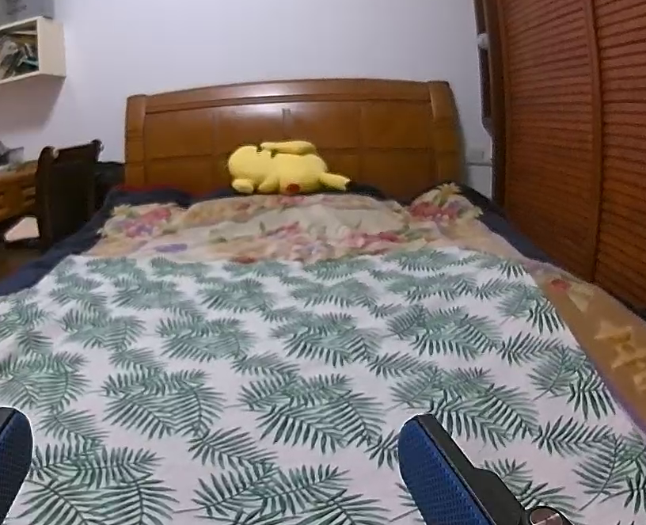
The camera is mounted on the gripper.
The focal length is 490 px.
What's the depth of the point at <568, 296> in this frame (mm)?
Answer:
roughly 791 millimetres
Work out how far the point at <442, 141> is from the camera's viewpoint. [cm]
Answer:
roughly 205.7 centimetres
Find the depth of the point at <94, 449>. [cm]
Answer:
roughly 49.8 centimetres
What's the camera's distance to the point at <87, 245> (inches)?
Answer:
roughly 55.5 inches
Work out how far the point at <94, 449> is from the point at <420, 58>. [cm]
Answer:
roughly 206.0 centimetres
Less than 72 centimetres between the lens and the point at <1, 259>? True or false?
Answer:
false
